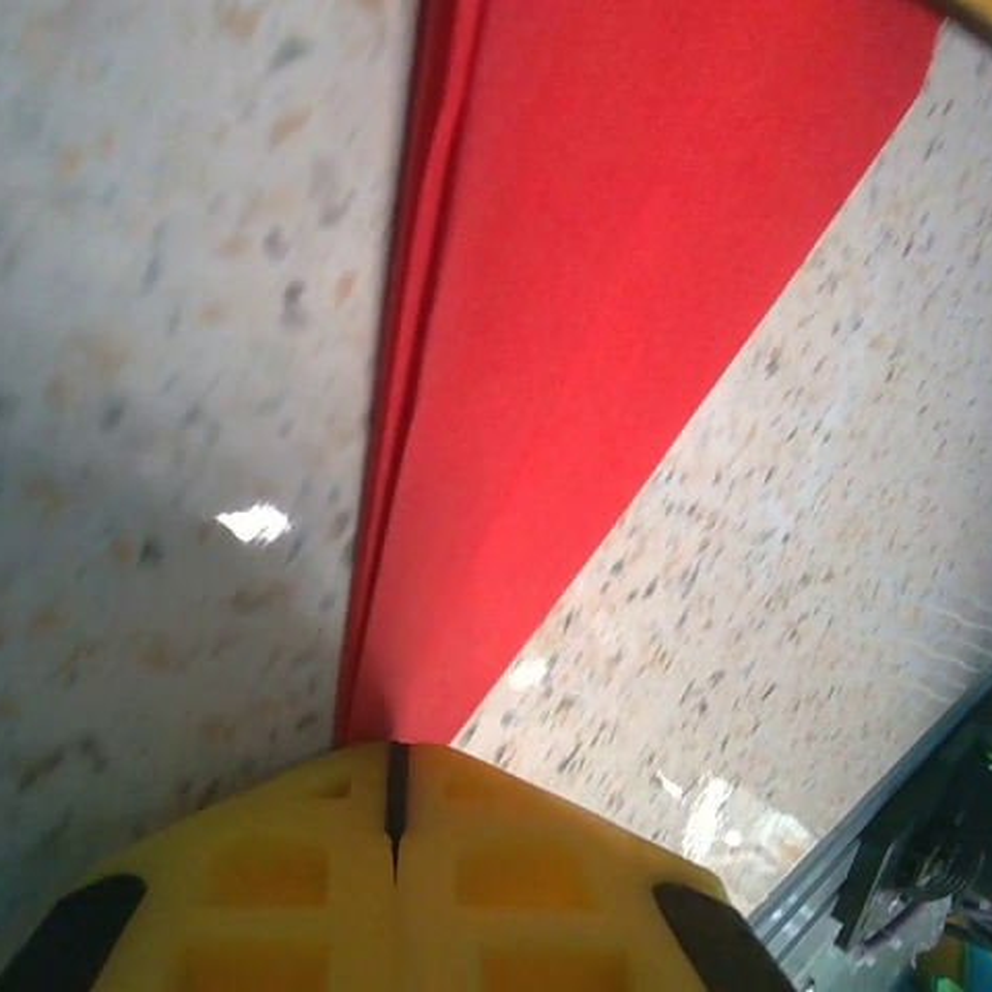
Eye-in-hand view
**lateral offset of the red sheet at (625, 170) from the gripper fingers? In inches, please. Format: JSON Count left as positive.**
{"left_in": -1.0}

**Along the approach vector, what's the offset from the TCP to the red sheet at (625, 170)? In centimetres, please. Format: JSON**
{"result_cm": 2.8}

